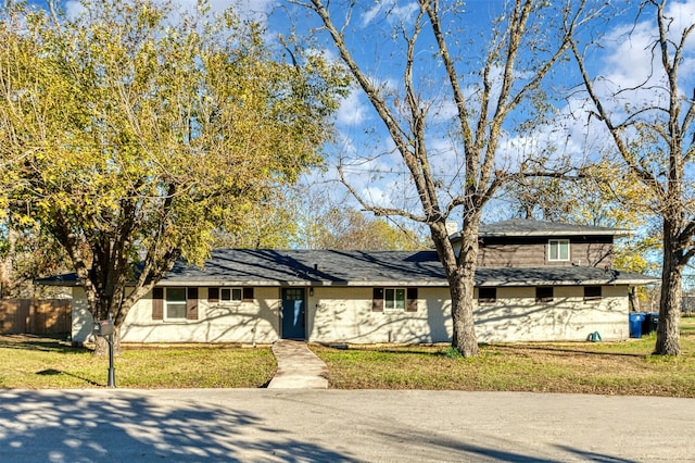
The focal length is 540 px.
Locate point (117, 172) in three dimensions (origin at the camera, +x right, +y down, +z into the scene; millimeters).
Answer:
(-5183, -1336, 12219)

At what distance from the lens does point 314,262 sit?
21.7 m

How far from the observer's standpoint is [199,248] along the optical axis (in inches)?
537

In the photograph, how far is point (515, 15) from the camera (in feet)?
45.4

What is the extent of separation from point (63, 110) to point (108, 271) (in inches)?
215

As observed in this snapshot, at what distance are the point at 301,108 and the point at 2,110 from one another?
7.46 m

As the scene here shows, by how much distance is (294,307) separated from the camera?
1994 cm

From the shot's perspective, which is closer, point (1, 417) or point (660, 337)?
point (1, 417)

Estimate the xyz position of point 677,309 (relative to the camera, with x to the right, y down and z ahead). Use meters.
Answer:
(9.35, 2.20, 15.36)

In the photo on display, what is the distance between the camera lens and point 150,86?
13.3 metres

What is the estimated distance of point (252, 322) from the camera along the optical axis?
19469mm

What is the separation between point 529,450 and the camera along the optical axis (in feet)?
20.4

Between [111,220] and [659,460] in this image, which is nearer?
[659,460]

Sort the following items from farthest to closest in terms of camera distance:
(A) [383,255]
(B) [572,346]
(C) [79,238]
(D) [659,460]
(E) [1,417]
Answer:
(A) [383,255]
(B) [572,346]
(C) [79,238]
(E) [1,417]
(D) [659,460]

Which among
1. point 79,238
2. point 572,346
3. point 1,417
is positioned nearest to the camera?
point 1,417

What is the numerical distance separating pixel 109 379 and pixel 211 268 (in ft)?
32.0

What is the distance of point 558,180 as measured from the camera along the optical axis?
43.4 ft

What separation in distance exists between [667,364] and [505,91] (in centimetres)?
810

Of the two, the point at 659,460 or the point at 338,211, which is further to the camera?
the point at 338,211

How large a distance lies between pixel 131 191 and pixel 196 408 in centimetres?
685

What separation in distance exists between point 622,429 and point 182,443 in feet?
18.6

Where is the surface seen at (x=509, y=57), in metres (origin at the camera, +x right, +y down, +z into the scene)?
(4.16, -4.47, 13.88)

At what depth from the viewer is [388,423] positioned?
743cm
